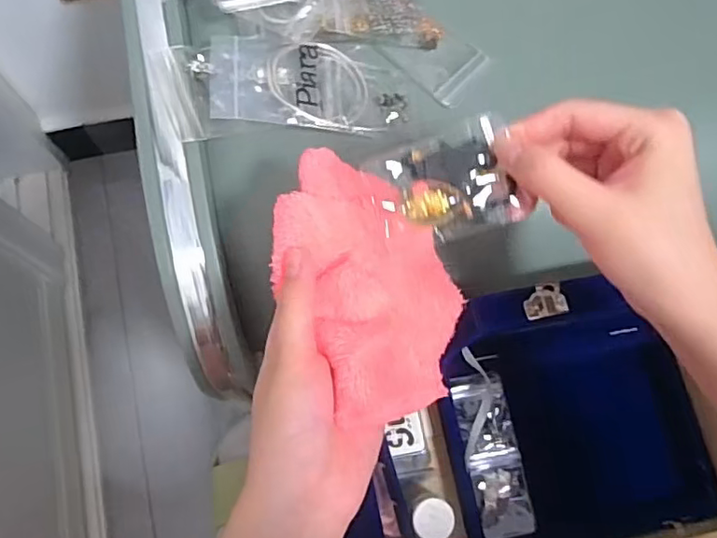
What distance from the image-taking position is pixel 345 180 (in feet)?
0.99

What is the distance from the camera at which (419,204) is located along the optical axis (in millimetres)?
267

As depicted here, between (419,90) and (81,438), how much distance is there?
0.61 m

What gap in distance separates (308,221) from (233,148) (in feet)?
0.40

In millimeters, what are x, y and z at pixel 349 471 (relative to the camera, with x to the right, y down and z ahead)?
(-4, 90, 264)

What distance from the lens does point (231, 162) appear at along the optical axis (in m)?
0.37

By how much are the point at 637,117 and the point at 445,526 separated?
327 mm

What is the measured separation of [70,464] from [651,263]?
693mm

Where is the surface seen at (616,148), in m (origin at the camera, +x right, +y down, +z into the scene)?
(0.111, -0.051, 0.254)

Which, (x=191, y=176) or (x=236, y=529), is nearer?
(x=236, y=529)

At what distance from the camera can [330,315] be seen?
0.916ft

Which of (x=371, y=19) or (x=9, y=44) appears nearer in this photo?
(x=371, y=19)

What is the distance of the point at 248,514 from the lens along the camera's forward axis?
24.9 cm

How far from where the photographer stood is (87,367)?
77.2cm

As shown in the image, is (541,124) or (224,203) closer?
(541,124)

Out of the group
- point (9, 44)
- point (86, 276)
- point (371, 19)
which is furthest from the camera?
point (86, 276)

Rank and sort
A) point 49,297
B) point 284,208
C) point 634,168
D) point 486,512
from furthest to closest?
point 49,297 → point 486,512 → point 284,208 → point 634,168

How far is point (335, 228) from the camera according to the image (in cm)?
28.0

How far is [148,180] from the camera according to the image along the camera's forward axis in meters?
0.34

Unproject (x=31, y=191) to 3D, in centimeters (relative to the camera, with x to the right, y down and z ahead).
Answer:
(-46.5, -10.9, 84.4)

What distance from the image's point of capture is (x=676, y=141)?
0.790 ft

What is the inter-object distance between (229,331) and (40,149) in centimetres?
60.6

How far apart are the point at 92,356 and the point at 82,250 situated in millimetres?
146
